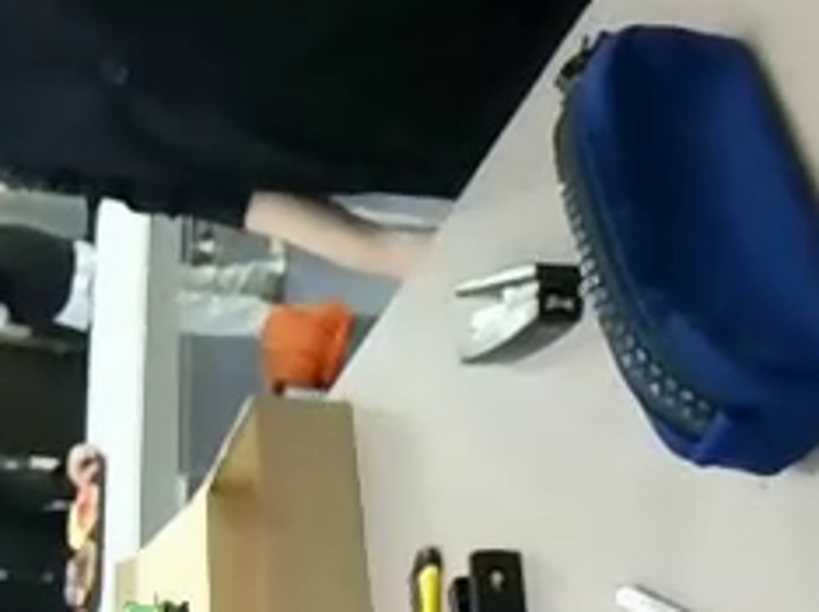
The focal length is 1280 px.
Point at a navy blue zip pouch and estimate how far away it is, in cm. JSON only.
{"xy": [736, 323], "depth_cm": 48.1}
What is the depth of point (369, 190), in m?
0.97
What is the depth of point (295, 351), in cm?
282.7
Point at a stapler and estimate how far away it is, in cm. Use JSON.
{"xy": [526, 306], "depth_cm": 74.3}
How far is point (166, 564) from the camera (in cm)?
123.4
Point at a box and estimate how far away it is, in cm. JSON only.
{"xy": [302, 529], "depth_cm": 99.3}
